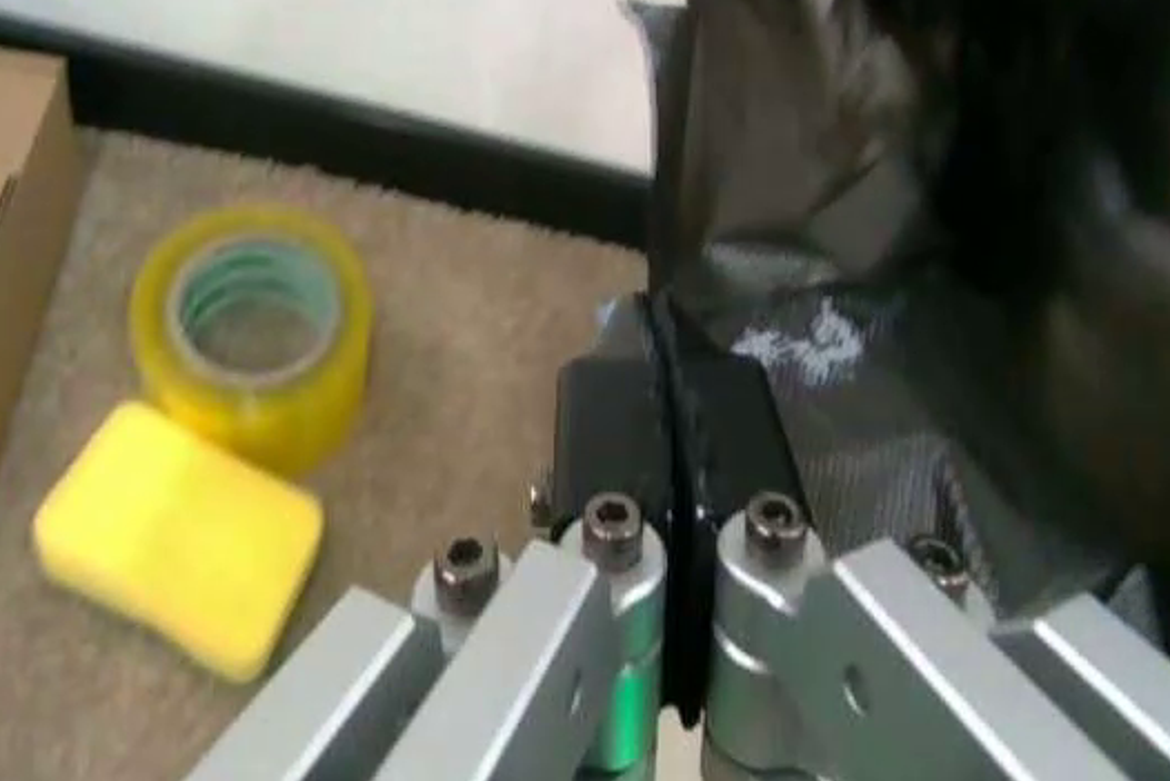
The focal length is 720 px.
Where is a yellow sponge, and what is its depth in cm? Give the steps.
Location: (196, 544)
Edges: (66, 474), (294, 600)
Apparent span = sqrt((294 - 66)**2 + (600 - 474)**2) = 260 px
Actual span ~ 11.2 cm
Depth = focal length * actual span / apparent span = 720 * 11.2 / 260 = 31.0 cm
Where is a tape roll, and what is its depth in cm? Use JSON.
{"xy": [250, 303], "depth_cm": 42.6}
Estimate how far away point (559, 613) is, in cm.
7.8
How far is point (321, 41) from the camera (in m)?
0.452
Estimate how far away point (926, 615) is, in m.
0.074
